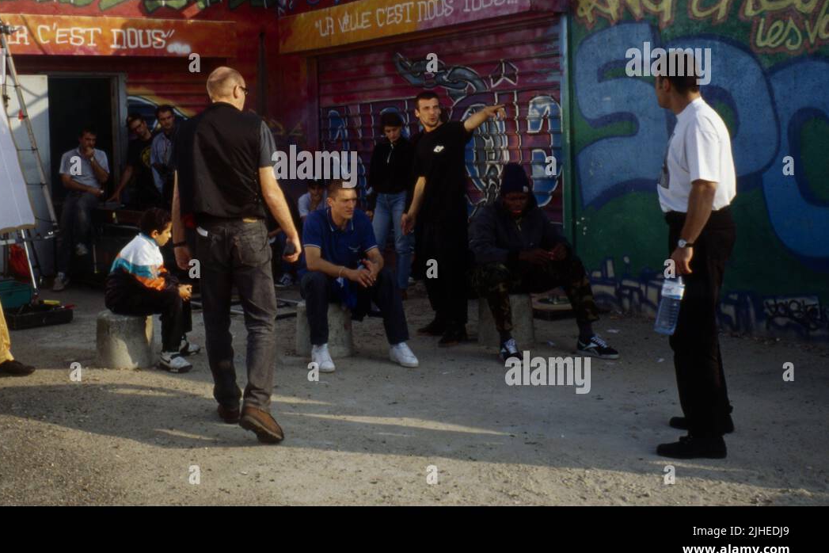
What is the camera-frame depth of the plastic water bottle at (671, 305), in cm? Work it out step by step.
Opposite edges: (675, 276), (664, 335)
True size parallel to the image plane ≈ 27.9 cm
Apparent size = √((675 − 664)² + (335 − 276)²) = 60 px
Focal length ≈ 1030 px
Distance = focal length × true size ÷ apparent size = 1030 × 27.9 ÷ 60 = 478.9 cm
